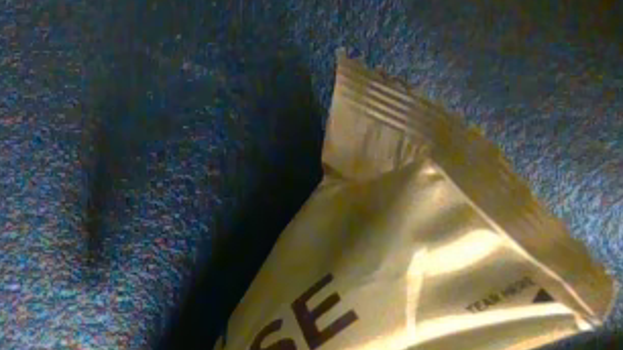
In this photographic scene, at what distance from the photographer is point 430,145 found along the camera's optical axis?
0.078 meters

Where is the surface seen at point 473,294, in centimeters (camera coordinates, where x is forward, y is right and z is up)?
(7.3, 1.7, -1.3)

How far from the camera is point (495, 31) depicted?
10.1 cm

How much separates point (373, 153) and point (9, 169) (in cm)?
5.9

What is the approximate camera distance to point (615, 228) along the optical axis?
111 millimetres

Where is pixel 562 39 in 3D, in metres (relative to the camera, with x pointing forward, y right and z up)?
(0.102, 0.036, 0.020)

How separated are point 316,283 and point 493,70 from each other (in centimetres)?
4.3

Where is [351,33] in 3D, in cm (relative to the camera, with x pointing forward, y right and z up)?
(9.9, 0.5, 2.1)

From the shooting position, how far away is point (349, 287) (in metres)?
0.079

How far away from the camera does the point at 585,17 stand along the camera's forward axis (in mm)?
101

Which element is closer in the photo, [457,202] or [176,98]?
[457,202]

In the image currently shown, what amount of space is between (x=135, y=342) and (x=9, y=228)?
2.9cm

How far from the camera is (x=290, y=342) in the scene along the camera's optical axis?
82mm

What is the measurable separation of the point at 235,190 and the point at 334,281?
0.030 metres

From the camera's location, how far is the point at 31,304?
0.108 m

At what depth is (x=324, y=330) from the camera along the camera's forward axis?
7.9 cm

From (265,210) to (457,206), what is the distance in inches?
1.56

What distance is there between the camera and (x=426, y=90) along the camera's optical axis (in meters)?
0.103

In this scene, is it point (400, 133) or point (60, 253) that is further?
point (60, 253)

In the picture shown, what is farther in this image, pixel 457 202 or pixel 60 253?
pixel 60 253
